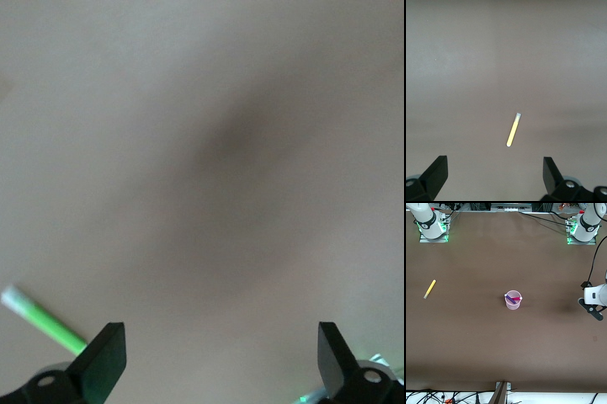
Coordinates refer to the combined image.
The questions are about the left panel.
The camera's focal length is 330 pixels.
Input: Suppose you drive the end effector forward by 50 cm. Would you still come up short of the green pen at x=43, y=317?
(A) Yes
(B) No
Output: B
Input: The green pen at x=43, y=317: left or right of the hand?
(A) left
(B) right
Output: A
